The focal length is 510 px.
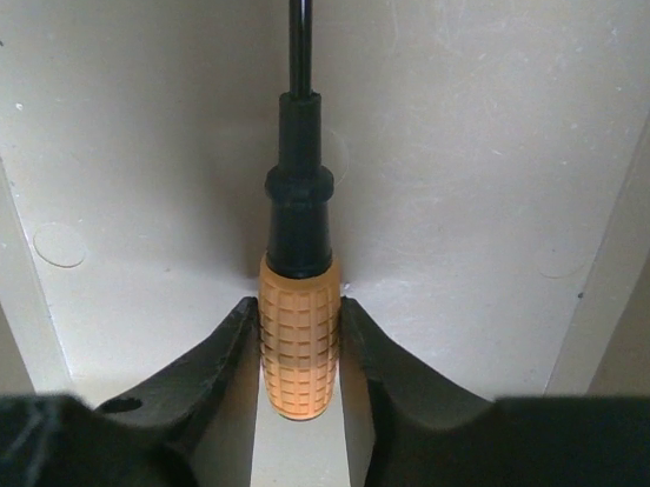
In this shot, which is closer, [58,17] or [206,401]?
[206,401]

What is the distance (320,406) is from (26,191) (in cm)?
10.5

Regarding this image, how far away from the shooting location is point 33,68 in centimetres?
12.3

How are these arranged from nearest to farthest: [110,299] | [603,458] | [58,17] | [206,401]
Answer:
[603,458]
[206,401]
[58,17]
[110,299]

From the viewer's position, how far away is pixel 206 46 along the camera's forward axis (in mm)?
121

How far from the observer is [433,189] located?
14.3 cm

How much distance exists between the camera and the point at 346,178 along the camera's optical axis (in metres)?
0.141

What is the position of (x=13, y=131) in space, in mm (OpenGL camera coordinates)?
(-83, 30, -131)

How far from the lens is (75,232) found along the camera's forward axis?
0.486ft

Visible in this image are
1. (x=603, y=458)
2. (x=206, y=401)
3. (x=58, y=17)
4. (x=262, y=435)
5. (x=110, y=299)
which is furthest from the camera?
(x=262, y=435)

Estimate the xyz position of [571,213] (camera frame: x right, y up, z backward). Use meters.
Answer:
(0.070, 0.009, -0.147)

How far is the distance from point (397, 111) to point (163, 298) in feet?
0.304

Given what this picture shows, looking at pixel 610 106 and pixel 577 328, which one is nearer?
pixel 610 106

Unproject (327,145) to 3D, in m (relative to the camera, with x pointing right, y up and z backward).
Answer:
(0.001, 0.026, -0.135)

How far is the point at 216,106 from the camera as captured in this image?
129 mm

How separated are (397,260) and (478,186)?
0.105ft

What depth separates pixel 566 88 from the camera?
5.07 inches

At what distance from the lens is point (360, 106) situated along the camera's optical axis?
0.427 ft

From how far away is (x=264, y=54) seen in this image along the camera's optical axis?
0.123 m

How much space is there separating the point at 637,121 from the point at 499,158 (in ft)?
0.115

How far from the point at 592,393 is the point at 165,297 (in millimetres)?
148

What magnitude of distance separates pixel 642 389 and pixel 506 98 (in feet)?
0.311

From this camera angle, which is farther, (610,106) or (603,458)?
(610,106)
